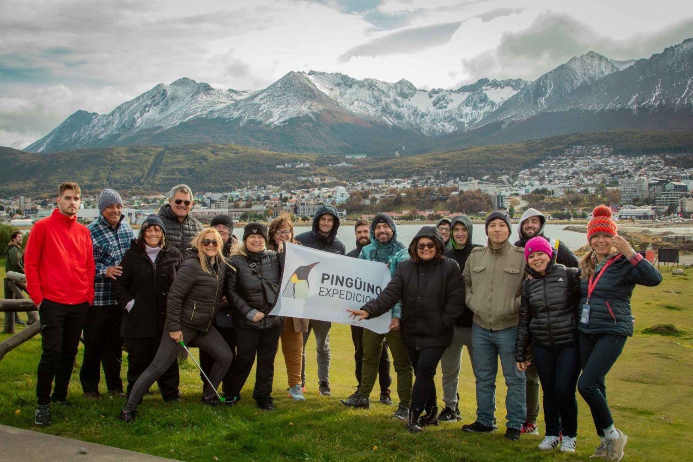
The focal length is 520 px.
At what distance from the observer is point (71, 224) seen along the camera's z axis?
5.78 metres

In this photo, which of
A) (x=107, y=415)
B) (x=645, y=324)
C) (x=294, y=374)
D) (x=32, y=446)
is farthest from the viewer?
(x=645, y=324)

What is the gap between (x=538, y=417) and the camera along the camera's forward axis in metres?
7.43

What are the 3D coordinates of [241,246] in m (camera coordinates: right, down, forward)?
(-1.24, 0.18, 6.21)

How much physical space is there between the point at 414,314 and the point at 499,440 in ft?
5.12

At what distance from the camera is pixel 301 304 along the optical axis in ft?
20.8

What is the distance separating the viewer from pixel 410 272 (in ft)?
19.4

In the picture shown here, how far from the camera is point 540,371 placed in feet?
17.8

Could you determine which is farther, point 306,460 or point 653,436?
point 653,436

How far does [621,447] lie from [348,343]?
29.3 feet

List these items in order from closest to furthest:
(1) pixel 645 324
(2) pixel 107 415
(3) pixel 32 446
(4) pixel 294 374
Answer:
1. (3) pixel 32 446
2. (2) pixel 107 415
3. (4) pixel 294 374
4. (1) pixel 645 324

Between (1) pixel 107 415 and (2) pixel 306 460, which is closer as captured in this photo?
(2) pixel 306 460

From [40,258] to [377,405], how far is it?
4.36 meters

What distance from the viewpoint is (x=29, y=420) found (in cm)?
553

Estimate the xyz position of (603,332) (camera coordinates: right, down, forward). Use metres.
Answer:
(2.43, 0.96, 4.96)

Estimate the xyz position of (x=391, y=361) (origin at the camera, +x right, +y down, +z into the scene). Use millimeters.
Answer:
(979, 2843, 11414)

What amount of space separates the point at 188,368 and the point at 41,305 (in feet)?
10.7

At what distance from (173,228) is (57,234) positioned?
54.9 inches

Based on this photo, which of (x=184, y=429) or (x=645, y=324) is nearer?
(x=184, y=429)

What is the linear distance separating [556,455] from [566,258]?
83.1 inches

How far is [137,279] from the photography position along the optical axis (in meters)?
5.93

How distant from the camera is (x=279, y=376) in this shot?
8.80m

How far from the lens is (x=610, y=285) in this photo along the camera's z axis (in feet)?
16.4
